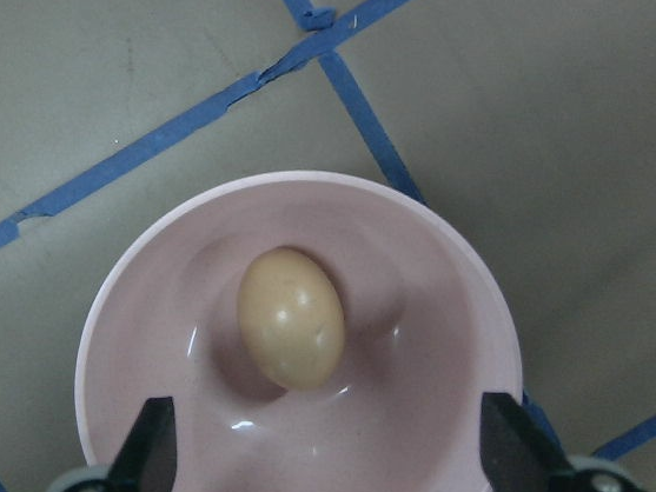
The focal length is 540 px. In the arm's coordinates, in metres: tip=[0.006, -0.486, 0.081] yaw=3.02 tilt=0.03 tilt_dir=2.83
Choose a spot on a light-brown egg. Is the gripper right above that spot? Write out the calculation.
Light-brown egg: pixel (291, 317)
Where the gripper would land: (310, 352)
Error right in the picture ≈ -0.008 m
Error up in the picture ≈ 0.013 m
Picture right, in the arm's axes = (cos(yaw), sin(yaw)) = (cos(3.02), sin(3.02)) = (-0.993, 0.121)
Picture up, in the arm's axes = (-sin(yaw), cos(yaw)) = (-0.121, -0.993)
Move = error right × picture right + error up × picture up = -0.008 × (-0.993, 0.121) + 0.013 × (-0.121, -0.993) = (0.006, -0.014) m
Goal = tip + move = (0.006, -0.486) + (0.006, -0.014) = (0.012, -0.500) m
Distance to move = √(0.006² + (-0.014)²) = 0.015 m
Lined up (within 0.02 m)? 0.015 < 0.02, so yes
